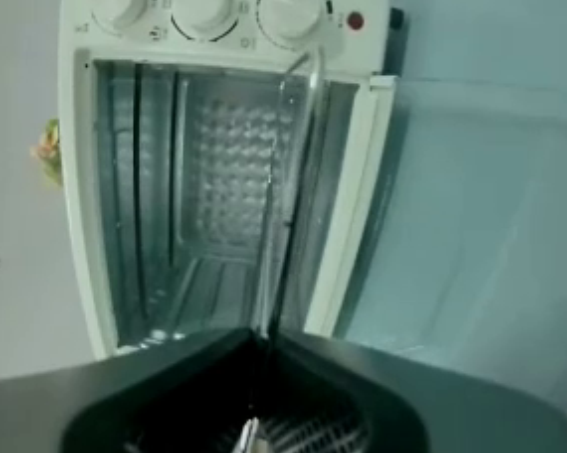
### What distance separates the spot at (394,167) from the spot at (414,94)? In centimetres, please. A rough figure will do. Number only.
6

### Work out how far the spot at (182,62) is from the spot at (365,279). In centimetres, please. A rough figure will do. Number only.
23

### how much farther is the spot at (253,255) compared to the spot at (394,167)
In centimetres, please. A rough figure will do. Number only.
32

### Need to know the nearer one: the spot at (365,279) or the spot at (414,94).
spot at (414,94)

